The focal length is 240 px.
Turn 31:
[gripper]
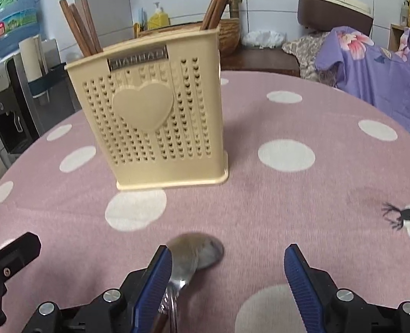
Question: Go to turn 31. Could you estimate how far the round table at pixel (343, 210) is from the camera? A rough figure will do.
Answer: approx. 19 centimeters

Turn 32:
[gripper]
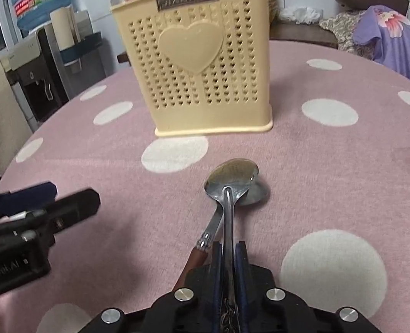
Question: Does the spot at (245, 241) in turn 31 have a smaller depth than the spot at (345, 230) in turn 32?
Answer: no

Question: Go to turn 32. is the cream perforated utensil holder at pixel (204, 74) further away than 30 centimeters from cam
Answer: no

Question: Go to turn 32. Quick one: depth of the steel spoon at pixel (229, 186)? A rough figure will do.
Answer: approx. 15 centimeters

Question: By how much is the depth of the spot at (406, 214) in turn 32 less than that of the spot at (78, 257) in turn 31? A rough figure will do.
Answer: 7 centimeters

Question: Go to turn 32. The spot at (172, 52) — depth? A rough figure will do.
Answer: approx. 19 centimeters

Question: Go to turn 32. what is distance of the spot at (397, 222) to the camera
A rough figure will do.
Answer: approx. 13 centimeters

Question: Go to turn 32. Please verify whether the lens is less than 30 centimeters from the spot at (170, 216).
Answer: yes

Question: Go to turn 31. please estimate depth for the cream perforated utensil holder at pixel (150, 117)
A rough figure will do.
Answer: approx. 21 centimeters

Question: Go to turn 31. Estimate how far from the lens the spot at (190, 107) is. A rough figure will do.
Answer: approx. 20 centimeters

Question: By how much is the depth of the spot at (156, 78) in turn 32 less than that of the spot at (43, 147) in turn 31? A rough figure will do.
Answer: 21 centimeters

